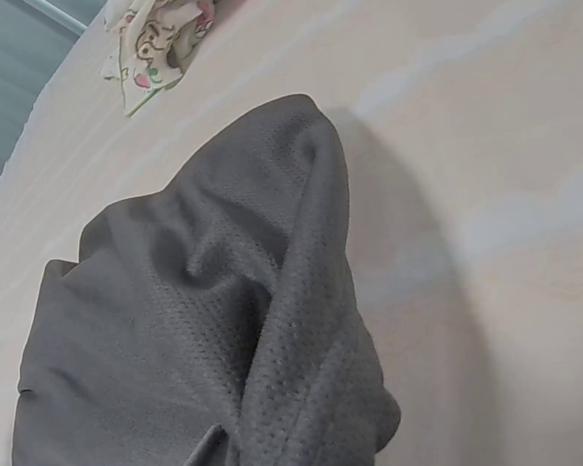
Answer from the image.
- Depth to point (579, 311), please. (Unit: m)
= 0.084
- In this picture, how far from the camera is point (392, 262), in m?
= 0.124
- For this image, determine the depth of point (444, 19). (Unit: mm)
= 143
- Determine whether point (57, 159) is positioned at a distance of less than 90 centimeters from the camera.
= Yes
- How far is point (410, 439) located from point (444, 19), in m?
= 0.157
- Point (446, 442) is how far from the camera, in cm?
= 9.2
